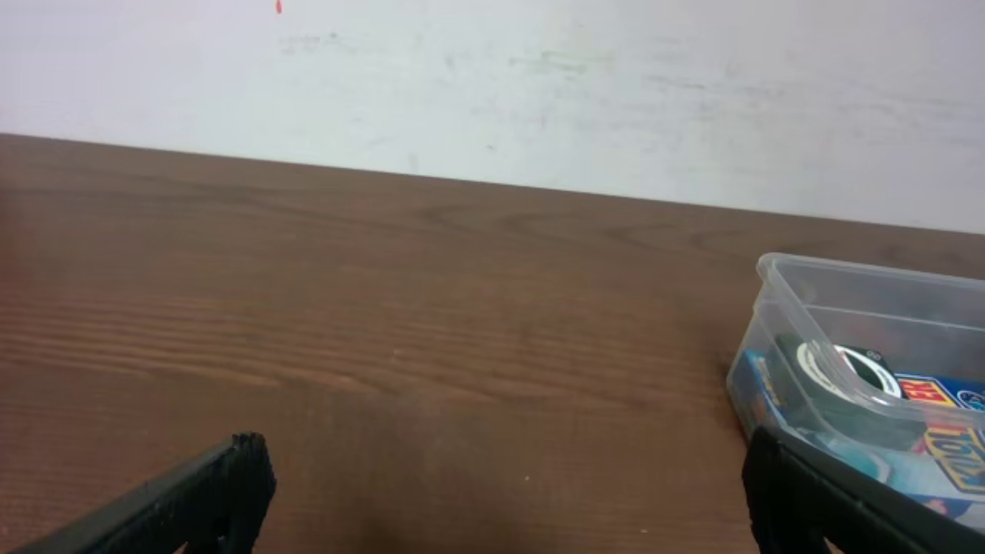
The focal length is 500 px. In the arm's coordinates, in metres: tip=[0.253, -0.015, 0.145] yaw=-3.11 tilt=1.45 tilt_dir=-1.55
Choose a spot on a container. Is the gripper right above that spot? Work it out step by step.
Container: at (819, 370)
Going straight down, the gripper lands: below the picture
Gap right in the picture ~ 0.172 m
Gap up in the picture ~ 0.123 m
Picture right, in the arm's axes = (cos(yaw), sin(yaw)) = (cos(-3.11), sin(-3.11)) = (-1.000, -0.032)
Picture up, in the arm's axes = (-sin(yaw), cos(yaw)) = (0.032, -1.000)
Move = gap right * picture right + gap up * picture up = 0.172 * (-1.000, -0.032) + 0.123 * (0.032, -1.000) = (-0.168, -0.129) m
Target = tip + move = (0.253, -0.015) + (-0.168, -0.129) = (0.085, -0.144) m
Distance to move = sqrt((-0.168)**2 + (-0.129)**2) = 0.212 m
Lined up (within 0.02 m)? 0.212 >= 0.02, so no
